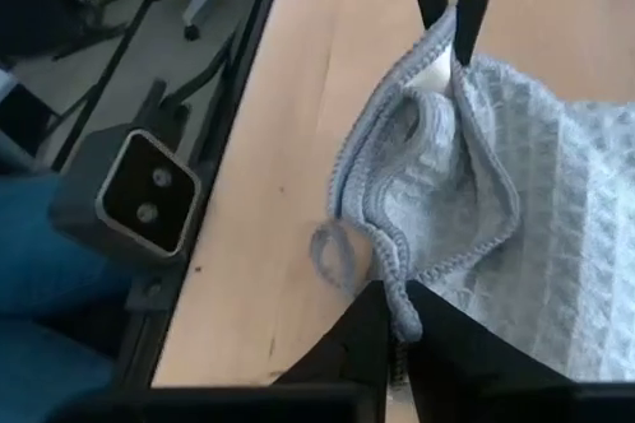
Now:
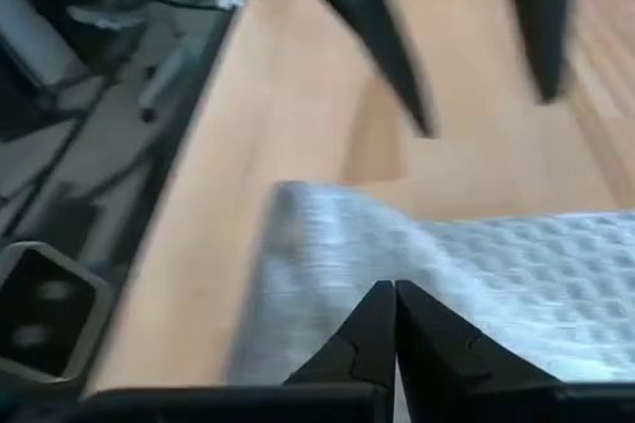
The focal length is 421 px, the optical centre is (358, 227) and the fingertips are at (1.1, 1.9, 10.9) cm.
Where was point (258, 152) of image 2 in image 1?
[332, 49]
